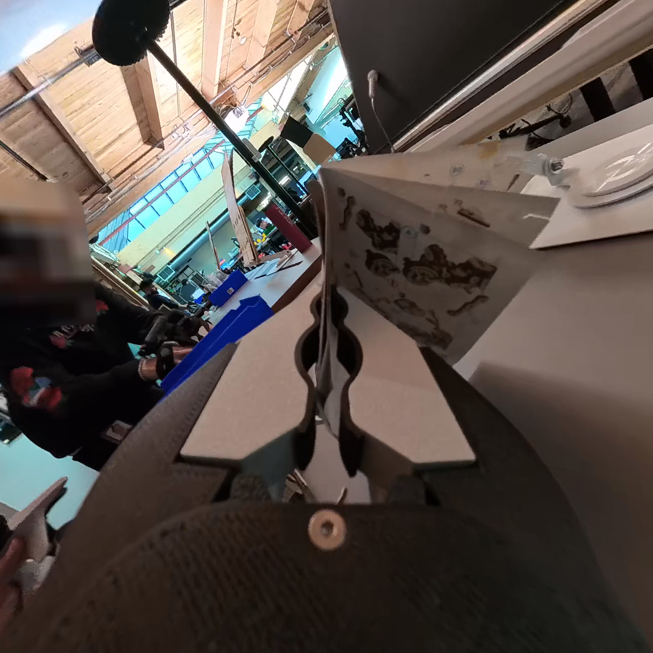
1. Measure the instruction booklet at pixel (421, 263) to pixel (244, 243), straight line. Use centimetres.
I get 132.0 centimetres.
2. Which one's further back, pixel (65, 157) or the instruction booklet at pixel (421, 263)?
That's pixel (65, 157).
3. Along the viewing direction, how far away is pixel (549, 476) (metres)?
Roughly 0.063 metres.
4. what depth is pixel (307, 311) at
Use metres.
Approximately 0.111 metres.
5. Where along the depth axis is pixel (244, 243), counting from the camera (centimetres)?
Somewhere near 134.5 centimetres.
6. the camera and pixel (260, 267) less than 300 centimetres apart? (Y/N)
Y
